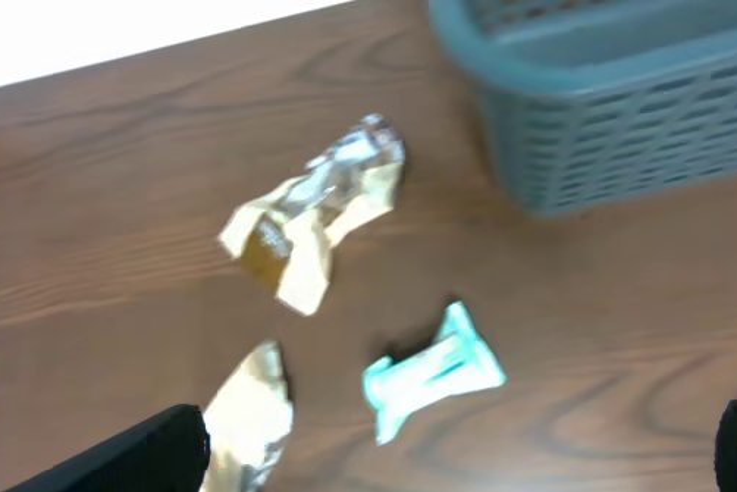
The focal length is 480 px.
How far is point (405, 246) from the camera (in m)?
0.511
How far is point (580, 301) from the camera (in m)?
0.473
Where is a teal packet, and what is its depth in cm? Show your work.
Pixel: (432, 372)
Edge pixels: (366, 400), (484, 340)
Span in pixels = sqrt((484 - 366)^2 + (400 - 340)^2) = 132 px
Physical span ≈ 12.2 cm
Distance from the camera = focal length * physical span / span in pixels = 480 * 12.2 / 132 = 44.4 cm
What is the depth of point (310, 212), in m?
0.480
